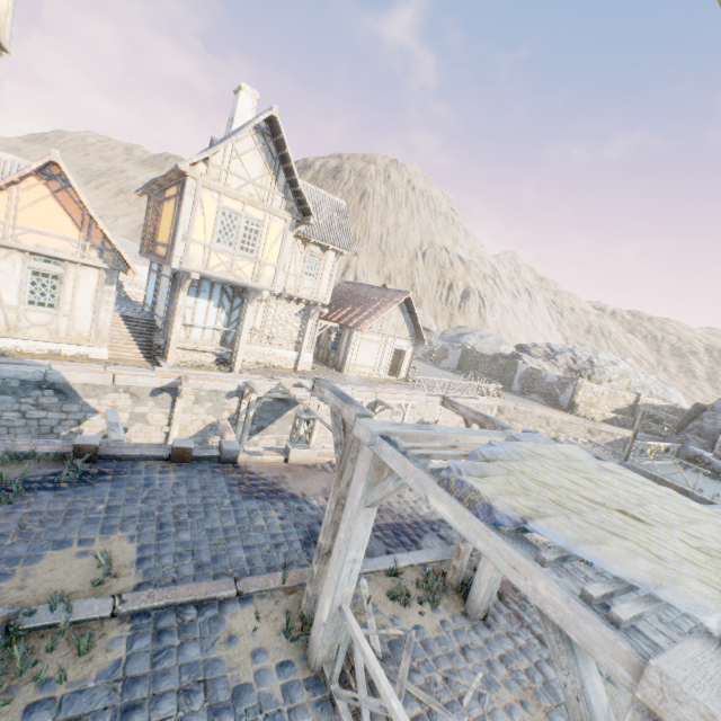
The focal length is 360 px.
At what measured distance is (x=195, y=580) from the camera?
16.5 feet

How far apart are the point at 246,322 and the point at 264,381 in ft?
8.71

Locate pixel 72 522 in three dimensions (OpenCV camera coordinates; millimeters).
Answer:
(-4373, 2456, 5477)

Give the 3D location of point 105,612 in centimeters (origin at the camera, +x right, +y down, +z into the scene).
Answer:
(-298, 294, 421)

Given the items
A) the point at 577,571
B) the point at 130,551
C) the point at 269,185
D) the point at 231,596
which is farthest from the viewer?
the point at 269,185

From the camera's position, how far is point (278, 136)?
503 inches

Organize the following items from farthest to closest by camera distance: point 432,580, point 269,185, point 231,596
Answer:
point 269,185
point 432,580
point 231,596

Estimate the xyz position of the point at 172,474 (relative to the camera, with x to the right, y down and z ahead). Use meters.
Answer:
(-3.83, 2.33, 7.35)

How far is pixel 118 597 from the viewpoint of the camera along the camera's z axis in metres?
4.43

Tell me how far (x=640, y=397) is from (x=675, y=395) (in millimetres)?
10731

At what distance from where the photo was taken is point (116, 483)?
21.7ft

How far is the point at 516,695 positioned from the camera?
457 cm

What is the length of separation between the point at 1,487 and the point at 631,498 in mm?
8716

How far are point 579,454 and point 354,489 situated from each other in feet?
9.79

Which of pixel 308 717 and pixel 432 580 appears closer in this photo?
pixel 308 717

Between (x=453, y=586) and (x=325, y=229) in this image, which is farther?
(x=325, y=229)

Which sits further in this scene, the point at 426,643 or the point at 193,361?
the point at 193,361

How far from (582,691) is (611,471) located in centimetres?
288

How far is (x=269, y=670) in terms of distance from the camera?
4.10 m

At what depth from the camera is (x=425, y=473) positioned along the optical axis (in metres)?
3.12

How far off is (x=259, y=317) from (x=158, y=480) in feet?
41.2

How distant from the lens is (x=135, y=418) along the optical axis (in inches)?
511

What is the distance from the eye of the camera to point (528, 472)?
3.38 metres
